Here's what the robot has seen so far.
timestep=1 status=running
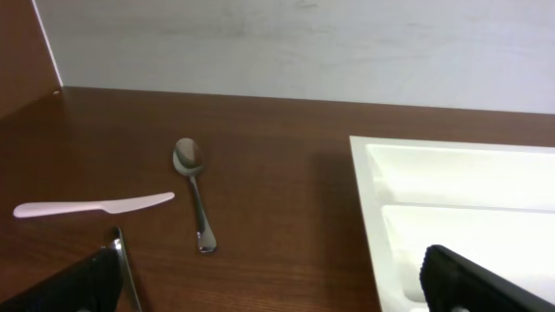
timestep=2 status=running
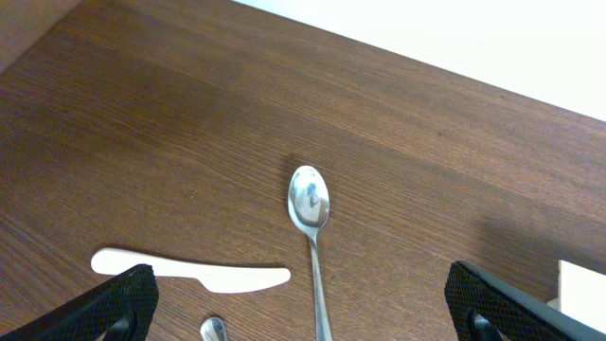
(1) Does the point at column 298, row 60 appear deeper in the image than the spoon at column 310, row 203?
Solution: yes
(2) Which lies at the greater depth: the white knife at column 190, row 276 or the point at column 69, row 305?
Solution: white knife at column 190, row 276
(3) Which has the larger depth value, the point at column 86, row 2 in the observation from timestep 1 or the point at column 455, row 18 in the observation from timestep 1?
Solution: point at column 86, row 2 in the observation from timestep 1
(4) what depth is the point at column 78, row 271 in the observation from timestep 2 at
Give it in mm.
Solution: 273
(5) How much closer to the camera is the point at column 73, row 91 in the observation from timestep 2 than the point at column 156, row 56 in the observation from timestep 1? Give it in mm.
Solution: 271
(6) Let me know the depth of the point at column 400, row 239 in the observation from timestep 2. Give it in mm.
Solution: 302
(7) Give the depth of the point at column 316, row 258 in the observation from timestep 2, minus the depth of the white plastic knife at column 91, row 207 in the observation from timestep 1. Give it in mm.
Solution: -72
